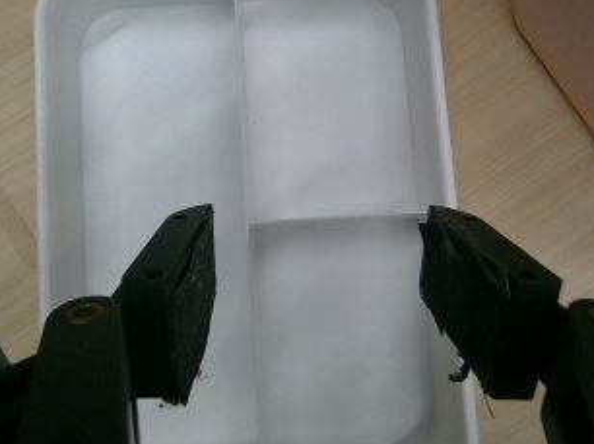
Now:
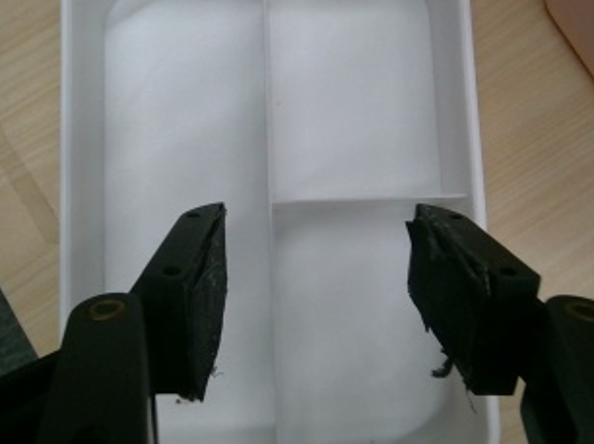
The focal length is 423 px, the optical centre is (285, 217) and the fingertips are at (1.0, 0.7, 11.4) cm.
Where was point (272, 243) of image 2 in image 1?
[252, 260]
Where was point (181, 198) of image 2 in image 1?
[160, 213]
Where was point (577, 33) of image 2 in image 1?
[544, 48]
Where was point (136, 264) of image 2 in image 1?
[117, 274]
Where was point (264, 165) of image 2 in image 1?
[242, 183]
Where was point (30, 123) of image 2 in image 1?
[7, 147]
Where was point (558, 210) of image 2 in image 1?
[531, 220]
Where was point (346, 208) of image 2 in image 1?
[325, 225]
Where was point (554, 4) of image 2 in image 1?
[522, 19]
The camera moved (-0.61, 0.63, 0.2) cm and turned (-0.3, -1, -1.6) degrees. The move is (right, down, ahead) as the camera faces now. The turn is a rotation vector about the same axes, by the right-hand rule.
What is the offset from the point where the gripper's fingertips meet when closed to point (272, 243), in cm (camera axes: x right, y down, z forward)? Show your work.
Match in image 1: (252, 260)
Lens distortion: small
Corrected for the turn = (252, 260) rotated by (0.3, 1, 1.6) degrees = (258, 257)
Parallax in x = 258 - 272 = -14 px
Pixels from centre = 258 - 285 = -27 px
Depth = (focal length × move right - pixels from centre × move ahead) / parallax = (423 × (-0.61) - (-27) × 0.2) / (-14) = (-258.03 - (-5.4)) / (-14) = -252.63 / (-14) = 18.0 cm
Right of the camera = (x - centre x) × depth / focal length = (272 - 285) × 18.0 / 423 = -0.6 cm
Down from the camera = (y - centre y) × depth / focal length = (243 - 217) × 18.0 / 423 = 1.1 cm
From the fingertips = (right, down, depth) - fingertips = (-0.6, 1.1, 18.0) - (1.0, 0.7, 11.4) = (-1.6, 0.4, 6.6) cm
Is that point where the fingertips would close? no
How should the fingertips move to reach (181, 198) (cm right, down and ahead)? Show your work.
Match in image 1: (160, 213)
Lens distortion: small
Corrected for the turn = (160, 213) rotated by (0.3, 1, 1.6) degrees = (168, 207)
Parallax in x = 168 - 181 = -13 px
Pixels from centre = 168 - 285 = -117 px
Depth = (focal length × move right - pixels from centre × move ahead) / parallax = (423 × (-0.61) - (-117) × 0.2) / (-13) = (-258.03 - (-23.4)) / (-13) = -234.63 / (-13) = 18.0 cm
Right of the camera = (x - centre x) × depth / focal length = (181 - 285) × 18.0 / 423 = -4.4 cm
Down from the camera = (y - centre y) × depth / focal length = (198 - 217) × 18.0 / 423 = -0.8 cm
From the fingertips = (right, down, depth) - fingertips = (-4.4, -0.8, 18.0) - (1.0, 0.7, 11.4) = (-5.4, -1.5, 6.6) cm
Is that point where the fingertips would close? no
